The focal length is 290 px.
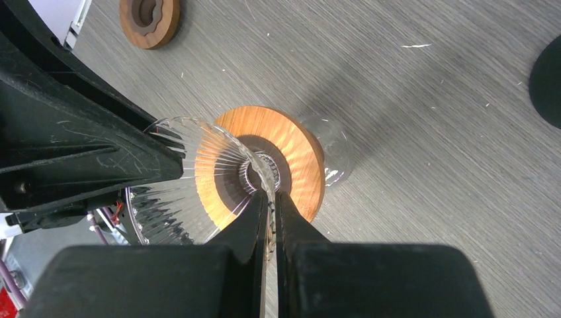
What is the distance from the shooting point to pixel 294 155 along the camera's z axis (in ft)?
0.589

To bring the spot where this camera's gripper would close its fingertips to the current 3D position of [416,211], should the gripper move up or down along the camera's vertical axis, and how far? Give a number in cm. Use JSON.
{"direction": "down", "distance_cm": 3.1}

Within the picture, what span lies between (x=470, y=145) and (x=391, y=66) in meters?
0.104

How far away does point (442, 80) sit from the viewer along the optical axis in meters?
0.265

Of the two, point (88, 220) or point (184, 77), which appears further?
point (88, 220)

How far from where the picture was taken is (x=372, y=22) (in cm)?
28.4

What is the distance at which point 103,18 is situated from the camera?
447 mm

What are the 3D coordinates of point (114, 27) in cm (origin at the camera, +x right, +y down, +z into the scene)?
(-25.2, -20.9, 43.9)

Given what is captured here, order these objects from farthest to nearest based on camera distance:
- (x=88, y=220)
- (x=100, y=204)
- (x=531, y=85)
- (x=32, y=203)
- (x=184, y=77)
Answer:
(x=88, y=220), (x=100, y=204), (x=184, y=77), (x=531, y=85), (x=32, y=203)

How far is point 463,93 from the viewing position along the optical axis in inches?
10.22

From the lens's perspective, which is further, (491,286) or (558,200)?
(491,286)

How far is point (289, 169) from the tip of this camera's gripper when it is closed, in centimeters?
3.6

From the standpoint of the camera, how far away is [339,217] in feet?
1.068

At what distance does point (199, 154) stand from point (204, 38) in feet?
0.833

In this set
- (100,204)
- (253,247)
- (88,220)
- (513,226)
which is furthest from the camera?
(88,220)

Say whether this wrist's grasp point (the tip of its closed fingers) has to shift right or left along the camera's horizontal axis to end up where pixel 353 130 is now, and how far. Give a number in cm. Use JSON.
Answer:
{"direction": "right", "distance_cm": 8.5}

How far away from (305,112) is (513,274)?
0.254m

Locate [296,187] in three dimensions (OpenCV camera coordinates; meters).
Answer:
(0.012, 0.016, 0.179)

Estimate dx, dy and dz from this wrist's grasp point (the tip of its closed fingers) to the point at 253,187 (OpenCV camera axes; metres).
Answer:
(-0.014, 0.000, 0.055)

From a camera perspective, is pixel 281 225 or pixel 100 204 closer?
pixel 281 225

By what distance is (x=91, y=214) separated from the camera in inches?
20.29

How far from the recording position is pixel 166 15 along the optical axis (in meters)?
0.359

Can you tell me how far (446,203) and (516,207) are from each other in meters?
0.055

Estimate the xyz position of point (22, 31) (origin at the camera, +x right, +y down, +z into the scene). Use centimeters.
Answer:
(-11.0, -5.7, 12.3)

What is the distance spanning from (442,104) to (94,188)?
28.6 cm

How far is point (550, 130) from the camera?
237 mm

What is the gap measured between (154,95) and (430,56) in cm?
36.1
